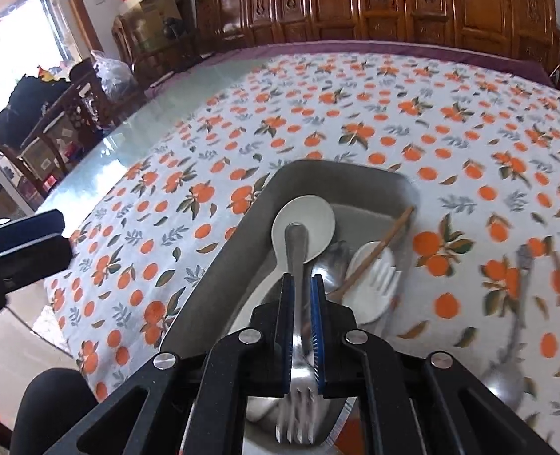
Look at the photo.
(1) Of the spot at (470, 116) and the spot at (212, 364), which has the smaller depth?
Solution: The spot at (212, 364).
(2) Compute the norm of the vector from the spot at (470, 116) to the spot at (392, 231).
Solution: Approximately 10.9 in.
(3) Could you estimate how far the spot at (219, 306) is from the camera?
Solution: Approximately 7.8 in.
